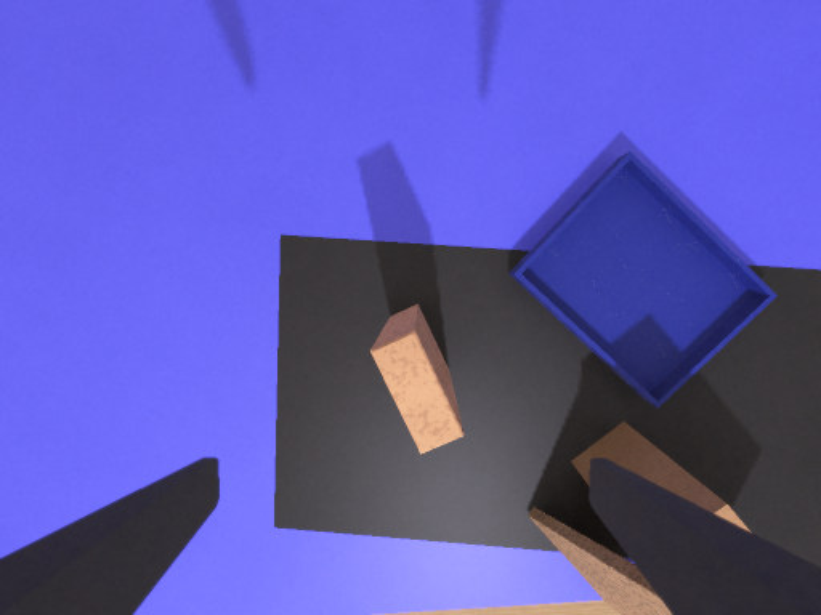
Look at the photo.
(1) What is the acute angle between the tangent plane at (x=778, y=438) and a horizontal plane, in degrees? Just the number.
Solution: 0
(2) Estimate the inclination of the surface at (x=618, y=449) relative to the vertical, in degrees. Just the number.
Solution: 0
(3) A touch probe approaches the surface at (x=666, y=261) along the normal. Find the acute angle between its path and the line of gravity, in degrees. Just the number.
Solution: 0
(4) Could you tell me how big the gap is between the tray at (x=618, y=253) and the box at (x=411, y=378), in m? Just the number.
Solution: 0.059
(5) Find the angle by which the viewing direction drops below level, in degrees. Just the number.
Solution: 83
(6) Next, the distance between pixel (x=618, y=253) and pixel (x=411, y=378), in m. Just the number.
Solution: 0.161
